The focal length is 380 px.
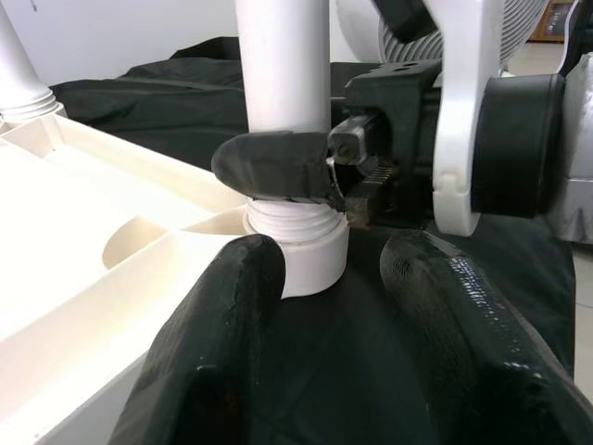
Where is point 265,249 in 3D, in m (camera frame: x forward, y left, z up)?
(0.093, 0.009, -0.007)

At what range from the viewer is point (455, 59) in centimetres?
10.3

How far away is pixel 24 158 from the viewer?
0.302 metres

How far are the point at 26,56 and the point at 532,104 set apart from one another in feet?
1.359

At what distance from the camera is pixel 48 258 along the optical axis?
20.6 centimetres

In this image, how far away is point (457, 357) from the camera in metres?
0.061

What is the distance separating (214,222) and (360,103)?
105mm

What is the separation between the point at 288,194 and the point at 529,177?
0.080m

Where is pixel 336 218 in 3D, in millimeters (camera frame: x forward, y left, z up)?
(183, -17, 1)

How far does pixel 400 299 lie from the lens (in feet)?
0.288

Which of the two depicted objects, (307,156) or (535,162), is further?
(307,156)

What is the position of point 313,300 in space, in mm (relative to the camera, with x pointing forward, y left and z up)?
(192, -6, -41)

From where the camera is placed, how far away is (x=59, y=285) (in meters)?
0.184

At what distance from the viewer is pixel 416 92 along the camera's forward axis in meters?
0.113

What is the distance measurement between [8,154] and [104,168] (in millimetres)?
77

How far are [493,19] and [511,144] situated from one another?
0.036 m

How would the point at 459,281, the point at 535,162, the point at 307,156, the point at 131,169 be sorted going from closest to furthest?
1. the point at 459,281
2. the point at 535,162
3. the point at 307,156
4. the point at 131,169

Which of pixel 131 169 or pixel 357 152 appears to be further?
pixel 131 169

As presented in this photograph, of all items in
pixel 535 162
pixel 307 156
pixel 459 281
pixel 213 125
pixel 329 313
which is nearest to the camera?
pixel 459 281

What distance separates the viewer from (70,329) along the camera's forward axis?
156 millimetres

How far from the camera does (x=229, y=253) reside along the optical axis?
84 mm

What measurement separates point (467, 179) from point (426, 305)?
0.166ft

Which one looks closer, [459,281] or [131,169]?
[459,281]
